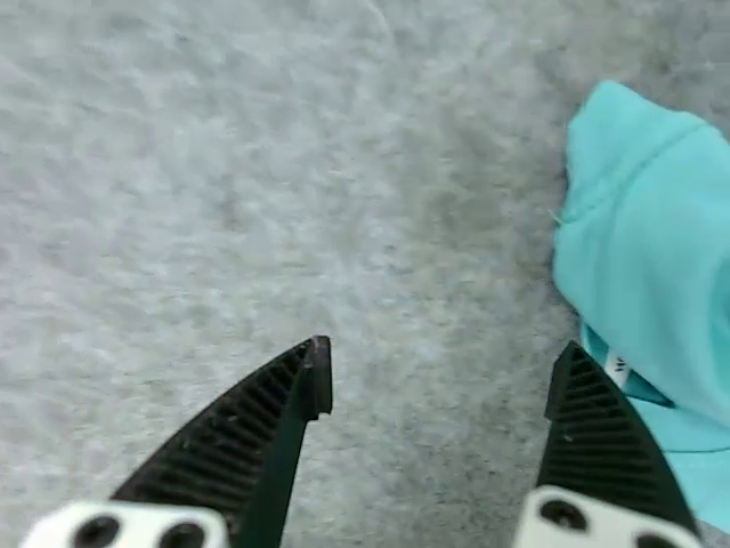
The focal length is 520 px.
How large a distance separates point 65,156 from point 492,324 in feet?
0.48

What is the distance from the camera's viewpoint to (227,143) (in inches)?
6.14

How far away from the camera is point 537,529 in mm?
70

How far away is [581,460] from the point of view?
3.37 inches

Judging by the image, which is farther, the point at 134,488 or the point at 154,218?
the point at 154,218

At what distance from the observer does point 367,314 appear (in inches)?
6.98

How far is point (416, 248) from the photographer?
170mm

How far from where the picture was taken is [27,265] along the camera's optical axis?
0.544 feet

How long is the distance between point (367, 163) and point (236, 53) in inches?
1.93

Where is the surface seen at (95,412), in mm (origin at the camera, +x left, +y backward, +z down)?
(91, -186, 52)

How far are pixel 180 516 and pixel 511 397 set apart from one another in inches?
5.62

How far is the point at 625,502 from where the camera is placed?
0.08m

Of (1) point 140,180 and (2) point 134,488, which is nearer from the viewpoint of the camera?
(2) point 134,488

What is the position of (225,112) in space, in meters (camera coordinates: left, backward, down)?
(0.037, -0.153, -0.046)

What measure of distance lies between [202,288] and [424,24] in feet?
0.35

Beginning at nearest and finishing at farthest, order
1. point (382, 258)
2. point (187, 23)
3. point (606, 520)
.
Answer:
point (606, 520) → point (187, 23) → point (382, 258)

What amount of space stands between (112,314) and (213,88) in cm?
8.1

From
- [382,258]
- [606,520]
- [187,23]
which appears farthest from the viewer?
[382,258]

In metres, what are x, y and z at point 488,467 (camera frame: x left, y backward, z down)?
(-0.052, -0.199, 0.076)

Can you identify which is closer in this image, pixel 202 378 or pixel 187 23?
pixel 187 23

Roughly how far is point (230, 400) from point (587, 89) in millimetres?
134

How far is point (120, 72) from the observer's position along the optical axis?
5.75 inches

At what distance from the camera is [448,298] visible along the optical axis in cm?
17.6
